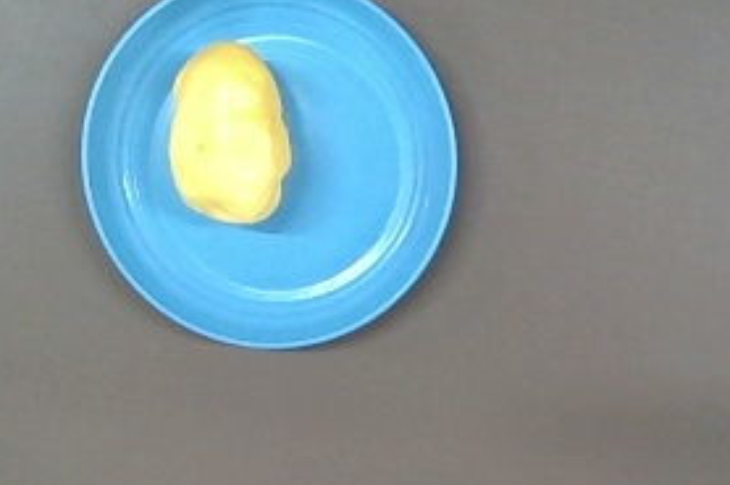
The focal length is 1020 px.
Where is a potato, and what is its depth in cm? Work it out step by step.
Position in the image: (227, 135)
Edges: (229, 43), (229, 221)
Apparent span = 221 - 43 = 178 px
Actual span: about 8.9 cm
Distance from the camera = focal length * actual span / apparent span = 1020 * 8.9 / 178 = 51.0 cm
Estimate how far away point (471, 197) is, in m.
0.570
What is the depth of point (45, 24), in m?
0.548
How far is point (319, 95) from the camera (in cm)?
55.1
